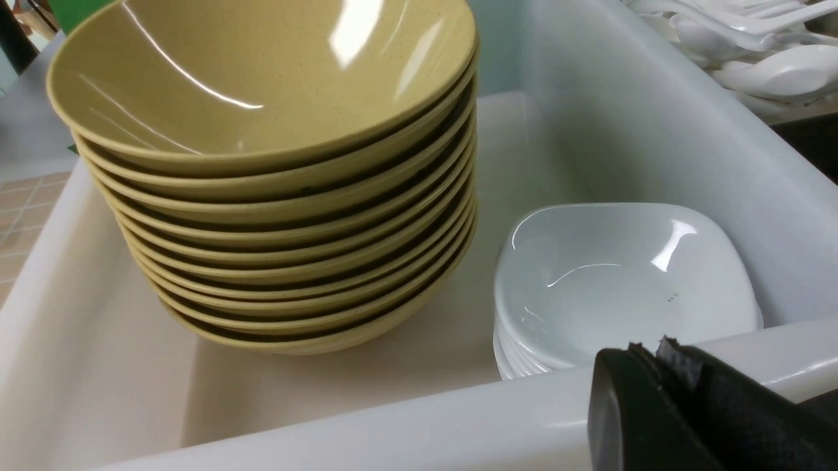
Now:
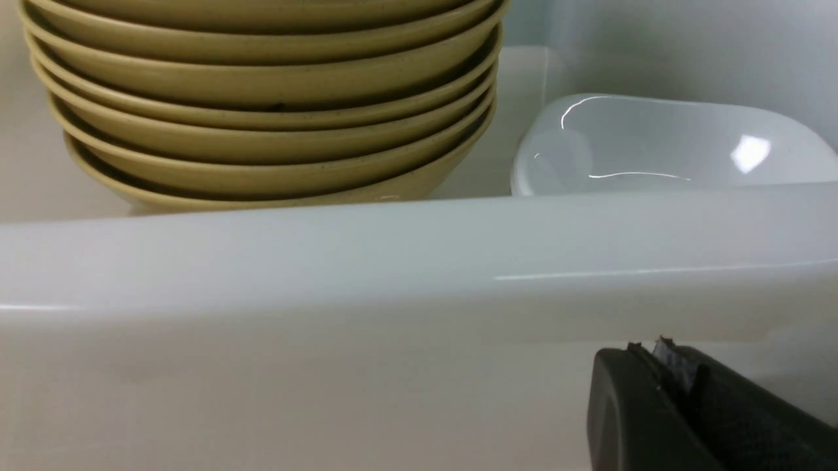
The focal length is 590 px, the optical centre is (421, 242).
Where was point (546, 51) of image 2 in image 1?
[523, 99]
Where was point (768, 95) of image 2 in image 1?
[689, 178]
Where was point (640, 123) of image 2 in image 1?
[587, 226]
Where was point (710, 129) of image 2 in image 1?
[640, 224]
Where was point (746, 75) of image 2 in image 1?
[673, 158]
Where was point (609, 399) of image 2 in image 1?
on the gripper
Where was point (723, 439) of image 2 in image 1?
on the gripper
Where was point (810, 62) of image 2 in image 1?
[714, 160]
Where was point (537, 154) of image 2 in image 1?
[510, 269]
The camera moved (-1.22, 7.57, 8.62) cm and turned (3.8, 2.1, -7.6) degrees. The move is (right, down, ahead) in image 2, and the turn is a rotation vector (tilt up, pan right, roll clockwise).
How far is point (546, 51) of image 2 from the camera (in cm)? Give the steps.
Same point in image 1: (523, 99)
Lens distortion: small
Without the rotation = (523, 99) rotated by (-3.8, -2.1, 7.6) degrees = (515, 153)
Disparity in y = 153 - 51 = 102 px
Pixels from centre = 153 - 242 = -89 px
Depth = (focal length · move down - pixels from centre · move ahead) / disparity = (590 · 7.57 - (-89) · 8.62) / 102 = (4466.3 - (-767.18)) / 102 = 5233.48 / 102 = 51.3 cm
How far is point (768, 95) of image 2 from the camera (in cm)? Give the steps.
Same point in image 1: (689, 178)
Lens distortion: small
Without the rotation = (689, 178) rotated by (-3.8, -2.1, 7.6) degrees = (666, 252)
Disparity in y = 252 - 95 = 157 px
Pixels from centre = 252 - 242 = 10 px
Depth = (focal length · move down - pixels from centre · move ahead) / disparity = (590 · 7.57 - 10 · 8.62) / 157 = (4466.3 - 86.2) / 157 = 4380.1 / 157 = 27.9 cm
